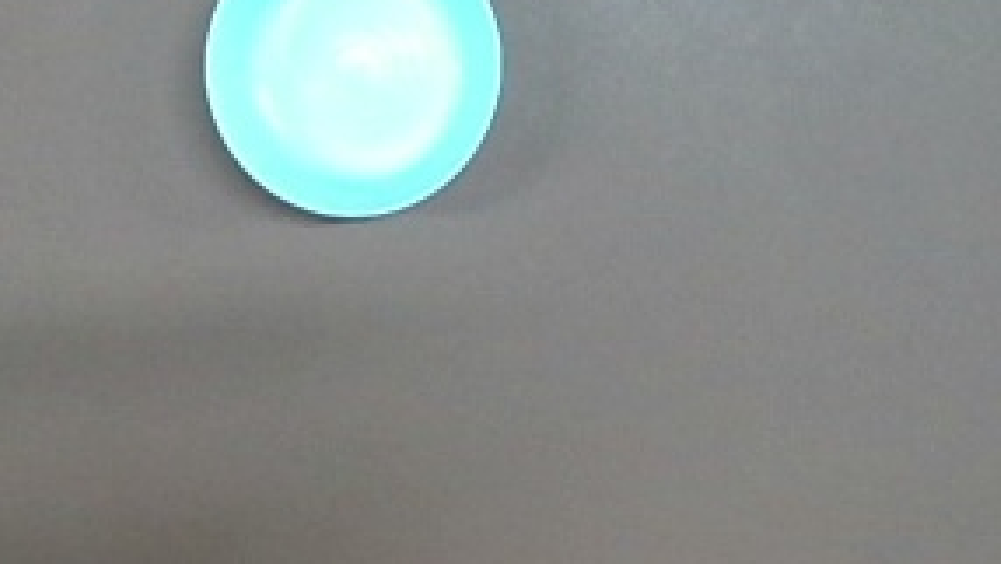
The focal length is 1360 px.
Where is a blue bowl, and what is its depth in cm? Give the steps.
Location: (358, 71)
Edge pixels: (204, 66), (502, 66)
Span in pixels = 502 − 204 = 298 px
Actual span ≈ 12.1 cm
Depth = focal length × actual span ÷ span in pixels = 1360 × 12.1 ÷ 298 = 55.2 cm
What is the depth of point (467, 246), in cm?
59.7
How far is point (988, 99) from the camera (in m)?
0.575
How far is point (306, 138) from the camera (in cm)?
58.5
